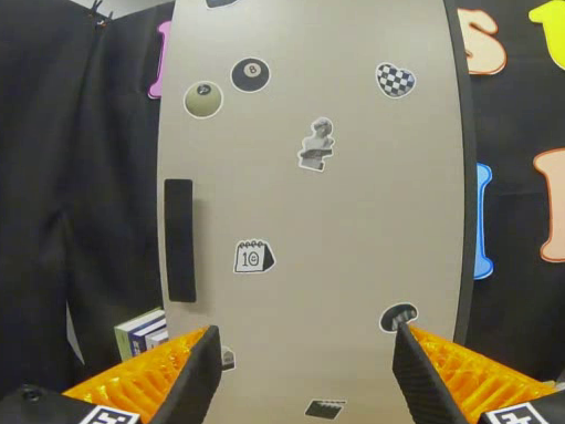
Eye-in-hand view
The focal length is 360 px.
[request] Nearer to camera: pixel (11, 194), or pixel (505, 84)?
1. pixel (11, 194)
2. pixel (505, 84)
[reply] 2
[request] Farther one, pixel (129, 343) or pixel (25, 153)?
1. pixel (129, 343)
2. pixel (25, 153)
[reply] 2
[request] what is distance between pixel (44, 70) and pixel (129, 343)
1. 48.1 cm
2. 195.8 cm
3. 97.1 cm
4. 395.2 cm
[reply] 3
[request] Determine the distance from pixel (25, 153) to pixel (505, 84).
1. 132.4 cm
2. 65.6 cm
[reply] 1
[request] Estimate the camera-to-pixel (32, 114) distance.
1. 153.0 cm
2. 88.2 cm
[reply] 2
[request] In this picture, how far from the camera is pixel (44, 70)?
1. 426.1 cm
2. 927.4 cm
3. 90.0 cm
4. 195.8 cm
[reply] 3
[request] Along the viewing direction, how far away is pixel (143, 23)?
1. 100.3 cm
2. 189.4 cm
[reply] 1
